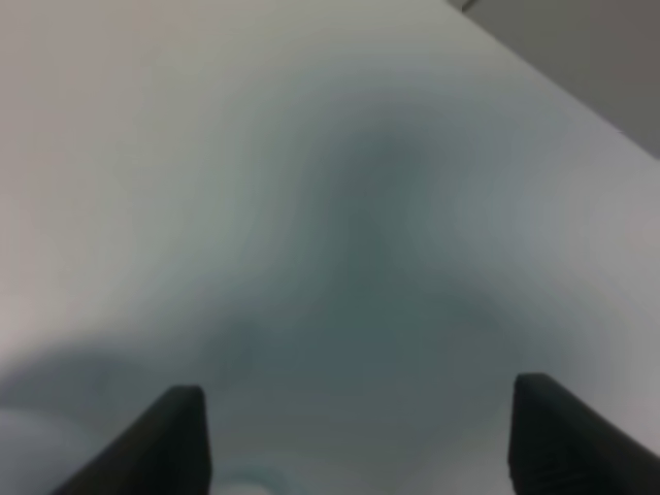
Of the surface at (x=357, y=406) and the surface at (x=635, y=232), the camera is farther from the surface at (x=635, y=232).
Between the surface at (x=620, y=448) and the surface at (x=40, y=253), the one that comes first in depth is the surface at (x=620, y=448).
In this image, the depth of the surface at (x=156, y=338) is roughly 7.1 in.
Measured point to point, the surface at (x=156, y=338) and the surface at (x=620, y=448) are 5.1 in apart.
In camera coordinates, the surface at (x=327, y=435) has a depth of 7.7 in.
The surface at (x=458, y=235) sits 8.3 in from the camera.
